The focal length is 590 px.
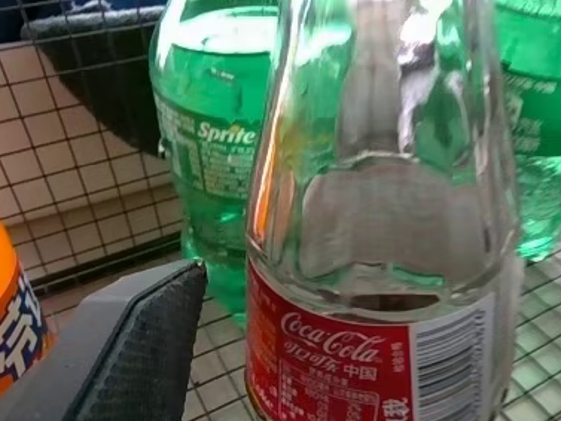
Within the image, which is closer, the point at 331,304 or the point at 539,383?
the point at 331,304

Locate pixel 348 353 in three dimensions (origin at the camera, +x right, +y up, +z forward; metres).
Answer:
(0.011, -0.024, 0.099)

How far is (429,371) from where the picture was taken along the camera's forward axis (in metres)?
0.098

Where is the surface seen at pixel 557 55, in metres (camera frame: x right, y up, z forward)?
(0.095, 0.054, 0.196)

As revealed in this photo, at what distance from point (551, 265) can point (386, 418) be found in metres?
0.188

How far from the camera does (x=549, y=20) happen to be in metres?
0.195

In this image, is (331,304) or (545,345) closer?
(331,304)

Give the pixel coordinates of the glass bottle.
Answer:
(381,325)

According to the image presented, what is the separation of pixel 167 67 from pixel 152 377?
0.400 ft

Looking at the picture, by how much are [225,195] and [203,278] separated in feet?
0.274

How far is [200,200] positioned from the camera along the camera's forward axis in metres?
0.197

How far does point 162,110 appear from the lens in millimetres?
190

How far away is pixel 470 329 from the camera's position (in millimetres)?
96

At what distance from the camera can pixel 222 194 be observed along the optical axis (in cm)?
19.1

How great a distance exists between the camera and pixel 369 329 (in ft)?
0.316

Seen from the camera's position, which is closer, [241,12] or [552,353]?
[241,12]

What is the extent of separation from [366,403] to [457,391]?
0.016m

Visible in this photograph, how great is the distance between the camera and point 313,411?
0.107m
